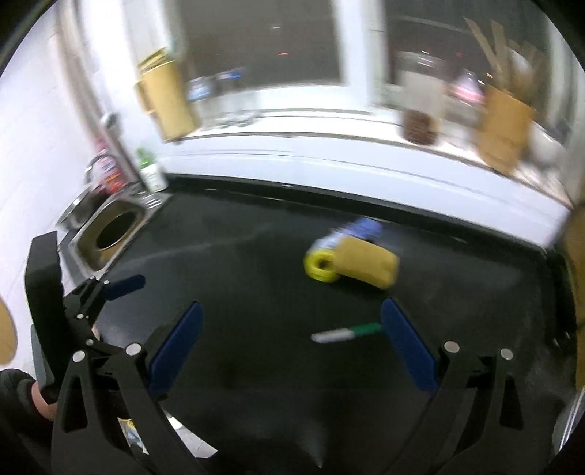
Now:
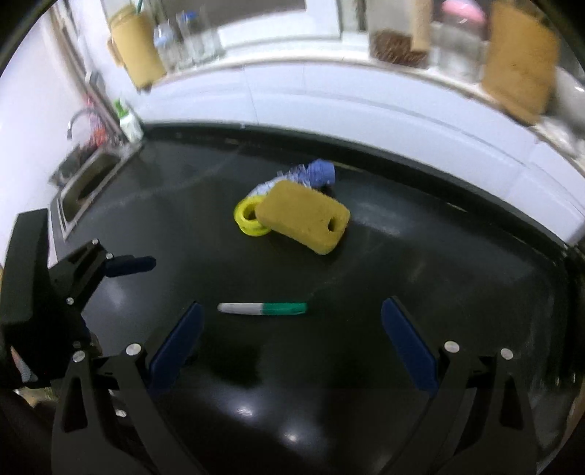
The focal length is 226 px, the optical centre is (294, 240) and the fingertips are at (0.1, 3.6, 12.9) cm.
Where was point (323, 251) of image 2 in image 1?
[385, 287]
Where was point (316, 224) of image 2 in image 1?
[377, 268]
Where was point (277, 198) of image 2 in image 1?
[346, 251]
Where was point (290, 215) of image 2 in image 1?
[357, 263]
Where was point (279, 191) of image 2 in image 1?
[346, 245]
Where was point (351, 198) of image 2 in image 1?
[392, 245]
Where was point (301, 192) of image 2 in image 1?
[363, 245]
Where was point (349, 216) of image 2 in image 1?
[399, 260]
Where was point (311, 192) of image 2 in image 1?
[369, 244]
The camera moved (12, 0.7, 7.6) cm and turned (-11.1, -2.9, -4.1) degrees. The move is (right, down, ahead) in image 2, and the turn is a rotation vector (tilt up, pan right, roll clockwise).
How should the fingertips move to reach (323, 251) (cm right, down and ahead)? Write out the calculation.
Same point in image 1: (385, 287)
Lens distortion: too large to triangulate
Depth by eye ≈ 25.3 cm
Right of the camera = (x - centre x) × depth / focal length = (323 - 294) × 25.3 / 226 = 3.2 cm
Down from the camera = (y - centre y) × depth / focal length = (251 - 240) × 25.3 / 226 = 1.2 cm
From the fingertips = (right, down, depth) - fingertips = (3.2, 1.2, 25.3) - (0.1, 3.6, 12.9) = (3.1, -2.4, 12.4) cm
Would the fingertips close on that exact spot? no
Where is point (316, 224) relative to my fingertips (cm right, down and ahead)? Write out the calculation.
Same point in image 1: (377, 268)
Lens distortion: too large to triangulate
Depth by eye ≈ 25.7 cm
Right of the camera = (x - centre x) × depth / focal length = (316 - 294) × 25.7 / 226 = 2.5 cm
Down from the camera = (y - centre y) × depth / focal length = (224 - 240) × 25.7 / 226 = -1.8 cm
From the fingertips = (right, down, depth) - fingertips = (2.5, -1.8, 25.7) - (0.1, 3.6, 12.9) = (2.4, -5.4, 12.8) cm
Would the fingertips close on that exact spot? no
